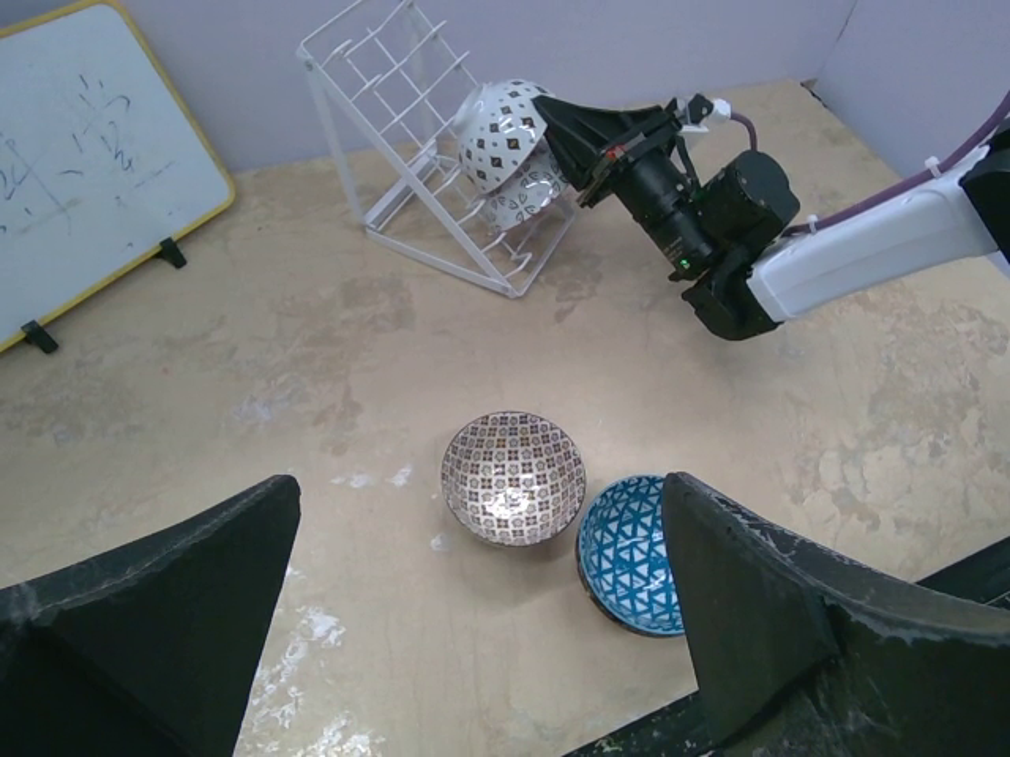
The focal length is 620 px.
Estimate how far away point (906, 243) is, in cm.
42.0
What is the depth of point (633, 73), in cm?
85.7
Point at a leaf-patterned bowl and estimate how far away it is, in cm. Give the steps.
Location: (538, 182)
Endpoints: (510, 179), (540, 209)
Span in the image = √((540 - 510)² + (209 - 179)²) = 42 px
Physical span ≈ 4.0 cm
Depth = focal length × physical span / span in the image = 620 × 4.0 / 42 = 59.0 cm
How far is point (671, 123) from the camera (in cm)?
54.3
